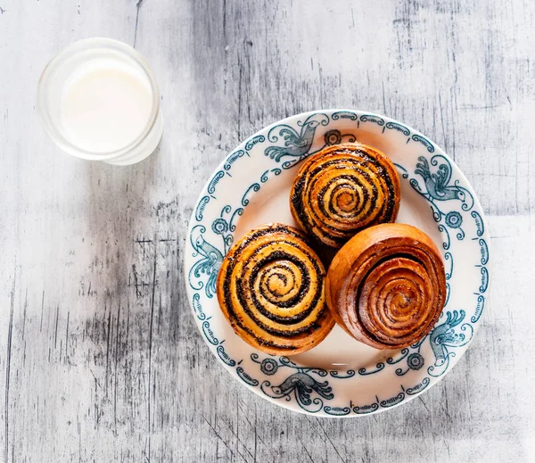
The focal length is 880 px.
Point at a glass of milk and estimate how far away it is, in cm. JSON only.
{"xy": [101, 102], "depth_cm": 59.3}
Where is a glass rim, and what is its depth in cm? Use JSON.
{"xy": [71, 53], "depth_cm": 59.0}
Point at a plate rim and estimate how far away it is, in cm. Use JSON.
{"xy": [289, 121], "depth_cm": 58.4}
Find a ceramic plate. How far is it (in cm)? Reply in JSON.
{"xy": [340, 353], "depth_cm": 60.1}
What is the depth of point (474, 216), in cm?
58.7
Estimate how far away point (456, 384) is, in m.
0.623
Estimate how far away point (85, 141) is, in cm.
59.5
